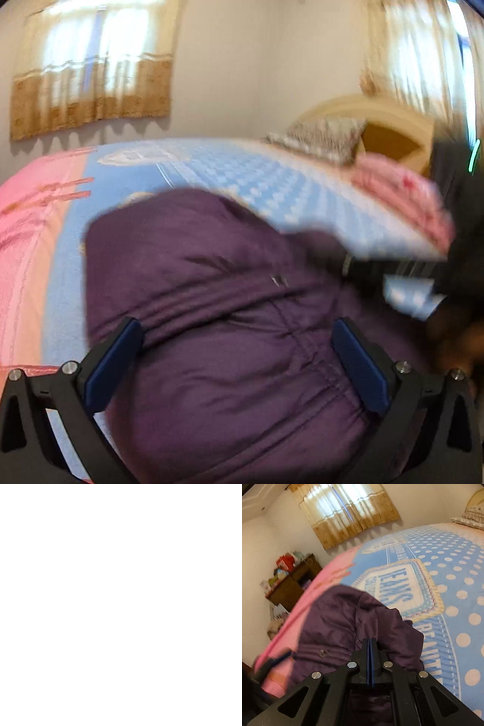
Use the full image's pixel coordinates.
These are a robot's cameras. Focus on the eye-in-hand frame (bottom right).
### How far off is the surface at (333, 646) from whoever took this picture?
Seen from the camera, the surface at (333, 646) lies at a depth of 0.139 m.

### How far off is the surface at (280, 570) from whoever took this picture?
Seen from the camera, the surface at (280, 570) lies at a depth of 1.654 m.

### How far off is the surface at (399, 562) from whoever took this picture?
Seen from the camera, the surface at (399, 562) lies at a depth of 0.473 m.

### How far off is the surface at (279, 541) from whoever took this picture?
Seen from the camera, the surface at (279, 541) lies at a depth of 1.815 m.

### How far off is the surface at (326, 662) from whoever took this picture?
Seen from the camera, the surface at (326, 662) lies at a depth of 0.125 m.

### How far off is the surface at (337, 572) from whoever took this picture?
Seen from the camera, the surface at (337, 572) lies at a depth of 0.760 m.

